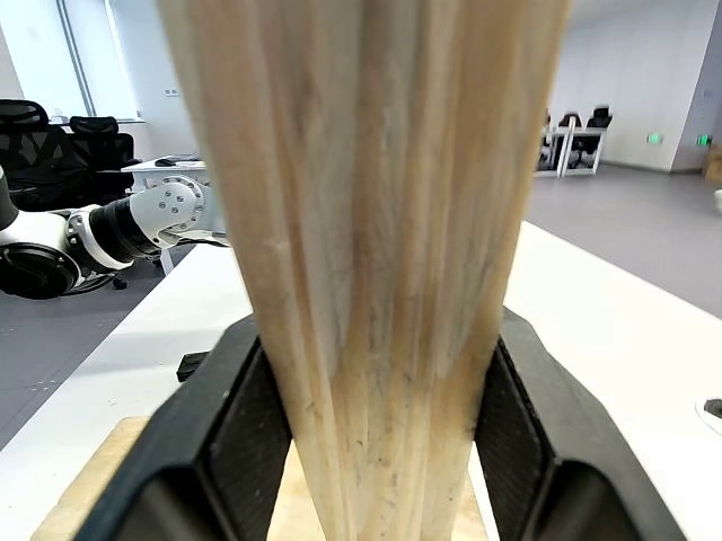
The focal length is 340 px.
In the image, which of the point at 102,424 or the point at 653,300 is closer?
the point at 102,424

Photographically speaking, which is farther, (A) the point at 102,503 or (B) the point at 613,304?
(B) the point at 613,304

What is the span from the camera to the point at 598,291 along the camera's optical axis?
47.9 cm

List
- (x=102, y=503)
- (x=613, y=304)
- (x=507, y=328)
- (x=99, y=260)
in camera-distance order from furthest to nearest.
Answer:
(x=613, y=304) > (x=99, y=260) > (x=507, y=328) > (x=102, y=503)

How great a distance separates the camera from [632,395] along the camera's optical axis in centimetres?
30.3

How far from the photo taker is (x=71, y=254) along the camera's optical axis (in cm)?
33.2

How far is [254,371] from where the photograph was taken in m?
0.06

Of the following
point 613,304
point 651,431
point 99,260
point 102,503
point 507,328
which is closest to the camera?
point 102,503

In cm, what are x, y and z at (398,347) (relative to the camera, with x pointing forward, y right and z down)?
(6.3, 0.4, 1.1)

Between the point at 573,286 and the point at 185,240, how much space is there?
0.50 metres

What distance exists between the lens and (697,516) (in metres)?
0.20

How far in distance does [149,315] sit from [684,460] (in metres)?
0.57

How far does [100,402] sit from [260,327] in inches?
13.85

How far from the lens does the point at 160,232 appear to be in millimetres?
336

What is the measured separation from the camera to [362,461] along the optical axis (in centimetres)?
7.9

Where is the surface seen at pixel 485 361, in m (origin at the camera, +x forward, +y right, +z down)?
(0.066, 0.021, 0.014)

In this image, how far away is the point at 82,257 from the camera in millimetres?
335

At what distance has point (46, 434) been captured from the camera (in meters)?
0.28

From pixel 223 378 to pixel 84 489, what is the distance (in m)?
0.27

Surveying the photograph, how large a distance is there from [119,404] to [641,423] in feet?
1.47

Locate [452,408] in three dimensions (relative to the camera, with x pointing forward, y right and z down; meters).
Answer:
(0.071, 0.016, 0.025)

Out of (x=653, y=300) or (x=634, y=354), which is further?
(x=653, y=300)
